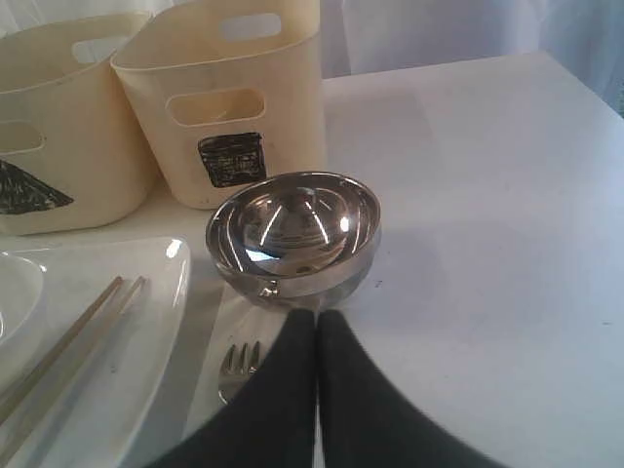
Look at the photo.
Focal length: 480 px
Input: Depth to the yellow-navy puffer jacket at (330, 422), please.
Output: not in this picture
Input: Give a pixel on a steel bowl, and its distance along the optical axis in cm.
Output: (293, 234), 36.9 centimetres
Input: Tell me the distance between the camera and the spot at pixel (155, 80).
Output: 37.2 centimetres
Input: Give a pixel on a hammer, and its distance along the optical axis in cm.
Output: not found
Input: From the camera, how far is the spot at pixel (475, 199)?
Output: 44.1 centimetres
